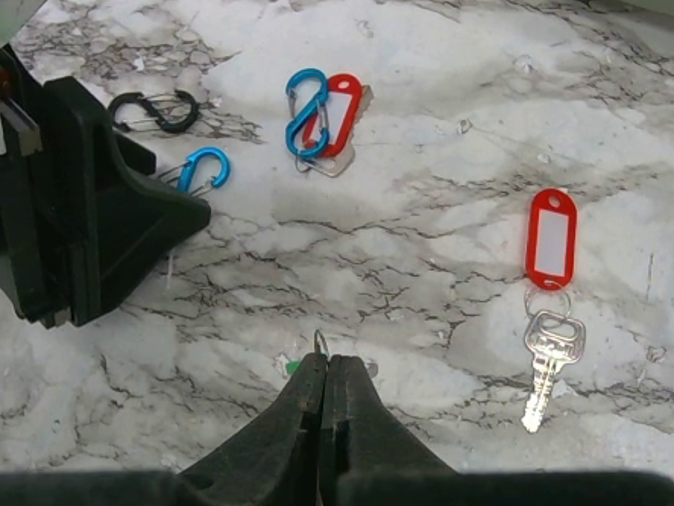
**How much jaw opening does the red tag at pixel (553, 228) require? (Unit: mm)**
21 mm

**How much distance lies between the red tag at pixel (553, 228) and the silver key at pixel (556, 350), point to point?
(A) 55 mm
(B) 26 mm**
A

